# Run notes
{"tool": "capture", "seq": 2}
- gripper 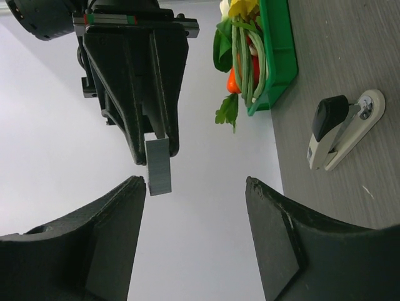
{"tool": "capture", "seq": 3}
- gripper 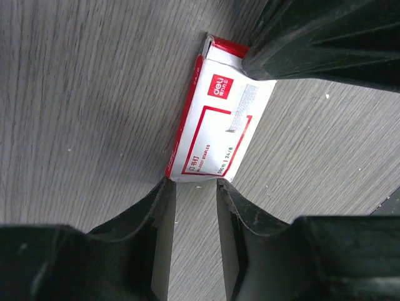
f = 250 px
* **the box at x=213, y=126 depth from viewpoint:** 12.4 centimetres
